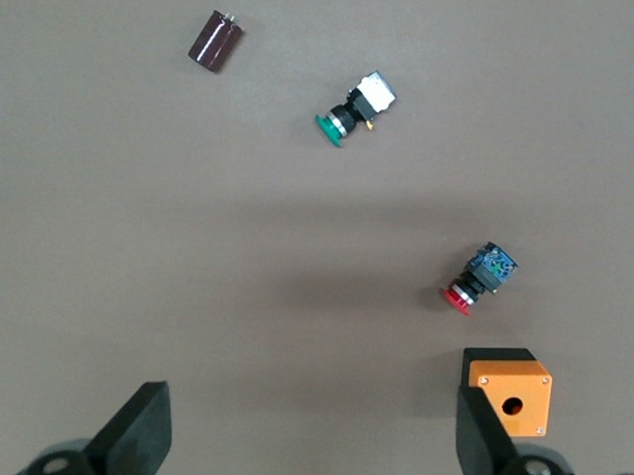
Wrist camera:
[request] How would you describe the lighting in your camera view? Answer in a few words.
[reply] Fairly even, with soft shadows
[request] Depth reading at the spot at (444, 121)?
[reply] I'd say 0.494 m.
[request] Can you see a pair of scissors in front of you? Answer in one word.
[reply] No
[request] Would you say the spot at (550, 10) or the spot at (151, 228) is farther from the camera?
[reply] That's the spot at (151, 228).
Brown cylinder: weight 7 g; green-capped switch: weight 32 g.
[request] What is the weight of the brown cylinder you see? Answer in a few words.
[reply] 7 g
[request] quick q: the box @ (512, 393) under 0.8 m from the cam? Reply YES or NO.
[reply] YES
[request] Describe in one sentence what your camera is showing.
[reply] Dark gripper fingers reach in over a plain grey-brown surface holding a dark brown cylinder, a green-capped switch, a red-capped switch and an orange and black box with a round hole.
